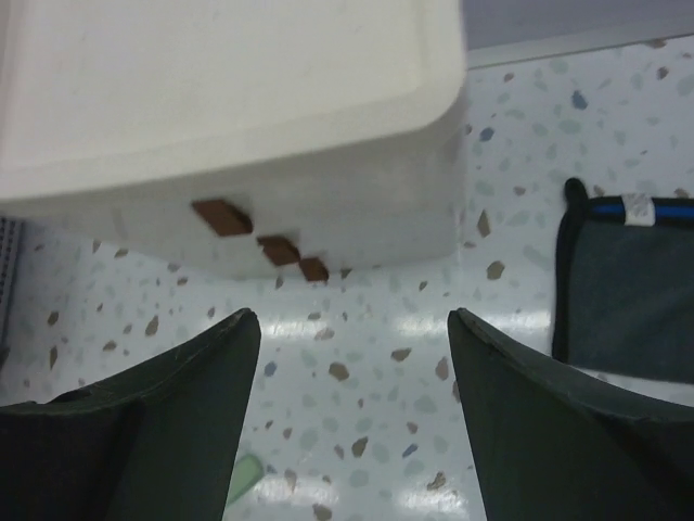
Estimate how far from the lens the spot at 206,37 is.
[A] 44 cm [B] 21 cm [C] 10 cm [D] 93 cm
[B] 21 cm
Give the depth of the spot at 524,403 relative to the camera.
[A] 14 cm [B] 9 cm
[B] 9 cm
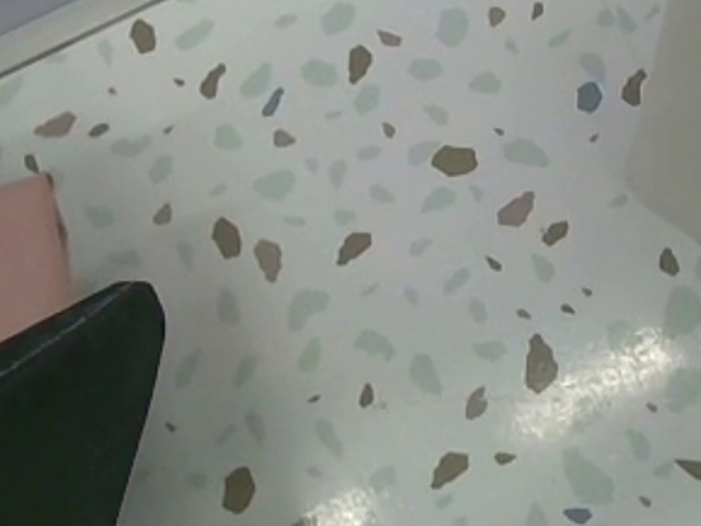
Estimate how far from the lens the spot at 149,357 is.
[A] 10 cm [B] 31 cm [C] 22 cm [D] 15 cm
[D] 15 cm
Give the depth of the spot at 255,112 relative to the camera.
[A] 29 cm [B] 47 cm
[B] 47 cm
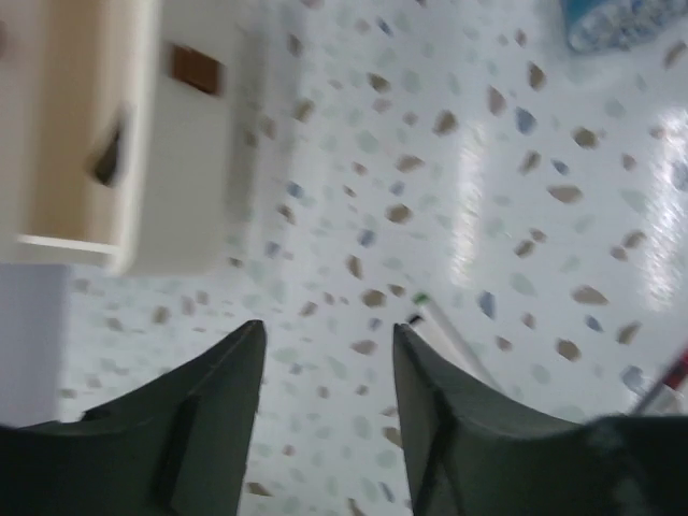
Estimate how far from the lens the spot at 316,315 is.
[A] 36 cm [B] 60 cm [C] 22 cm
[A] 36 cm
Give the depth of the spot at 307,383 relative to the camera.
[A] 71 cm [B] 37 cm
[B] 37 cm
